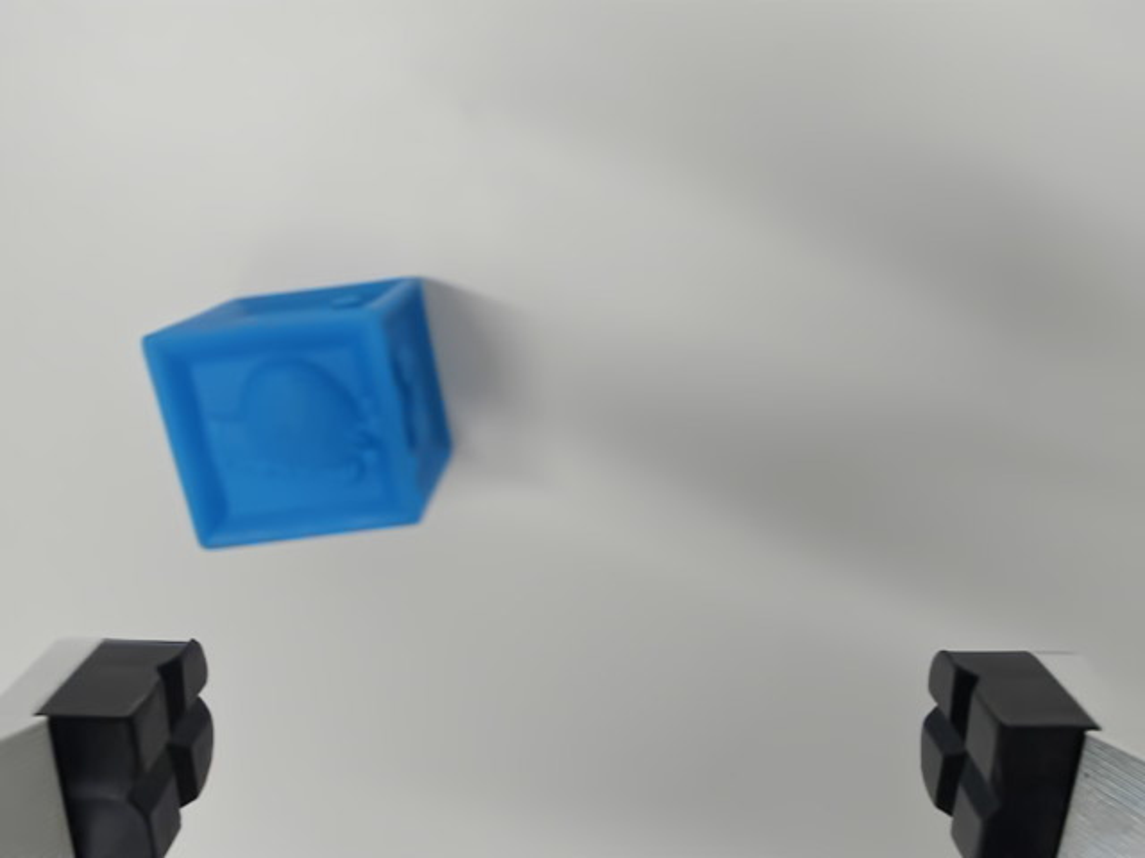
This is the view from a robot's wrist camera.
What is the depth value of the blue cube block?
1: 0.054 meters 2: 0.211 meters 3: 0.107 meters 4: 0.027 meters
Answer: 2
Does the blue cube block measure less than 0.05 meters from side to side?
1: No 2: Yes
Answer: 1
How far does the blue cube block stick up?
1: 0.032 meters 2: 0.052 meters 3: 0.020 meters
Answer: 2
